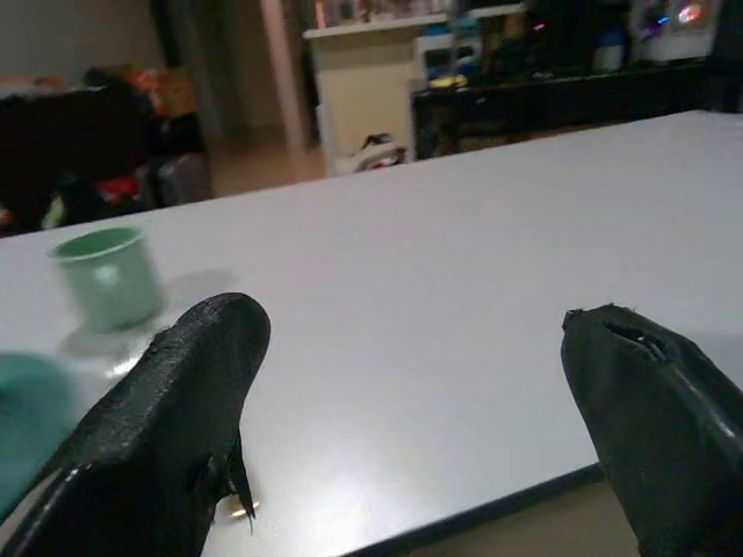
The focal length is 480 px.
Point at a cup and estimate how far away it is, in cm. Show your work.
Position in the image: (109, 275)
Edge pixels: (70, 292), (152, 265)
Apparent size = √((152 - 70)² + (292 - 265)²) = 86 px
Actual size ≈ 6.5 cm
Depth = focal length × actual size / apparent size = 480 × 6.5 / 86 = 36.3 cm
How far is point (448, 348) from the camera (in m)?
0.326
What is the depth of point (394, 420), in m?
0.274
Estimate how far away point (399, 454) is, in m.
0.253
